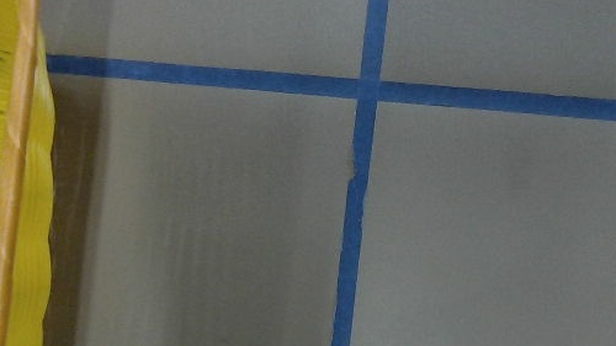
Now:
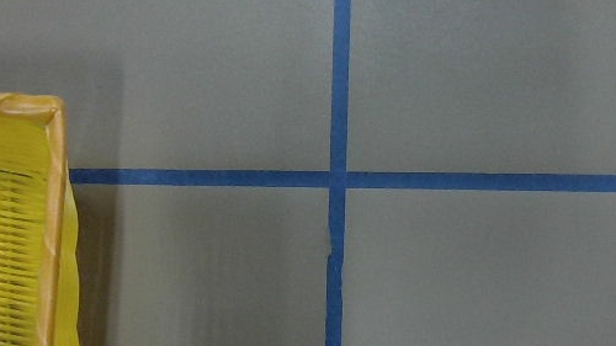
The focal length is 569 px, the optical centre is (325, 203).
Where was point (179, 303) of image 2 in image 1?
[170, 223]
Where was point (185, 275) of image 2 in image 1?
[179, 190]
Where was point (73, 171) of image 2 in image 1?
[52, 58]
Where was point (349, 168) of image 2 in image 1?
[383, 77]
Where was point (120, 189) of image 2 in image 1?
[107, 82]
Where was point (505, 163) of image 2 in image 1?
[574, 84]
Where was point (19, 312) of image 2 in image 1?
out of view
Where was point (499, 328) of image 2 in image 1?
[544, 280]
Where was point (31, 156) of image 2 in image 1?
[1, 31]
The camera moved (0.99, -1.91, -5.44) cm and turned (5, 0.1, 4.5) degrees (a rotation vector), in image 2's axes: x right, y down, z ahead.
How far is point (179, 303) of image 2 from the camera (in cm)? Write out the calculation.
Same point in image 1: (170, 223)
Lens distortion: small
Corrected for the turn = (170, 223) rotated by (-5, -0.1, -4.5) degrees = (172, 285)
Parallax in y = 285 − 303 = -18 px
Pixels from centre = 285 − 203 = 82 px
Depth = (focal length × move down − pixels from centre × move ahead) ÷ parallax = (569 × (-1.91) − 82 × (-5.44)) ÷ (-18) = (-1086.79 − (-446.08)) ÷ (-18) = -640.71 ÷ (-18) = 35.6 cm
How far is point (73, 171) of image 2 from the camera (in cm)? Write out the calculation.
Same point in image 1: (52, 58)
Lens distortion: small
Corrected for the turn = (52, 58) rotated by (-5, -0.1, -4.5) degrees = (47, 131)
Parallax in y = 131 − 171 = -40 px
Pixels from centre = 131 − 203 = -72 px
Depth = (focal length × move down − pixels from centre × move ahead) ÷ parallax = (569 × (-1.91) − (-72) × (-5.44)) ÷ (-40) = (-1086.79 − 391.68) ÷ (-40) = -1478.47 ÷ (-40) = 37.0 cm
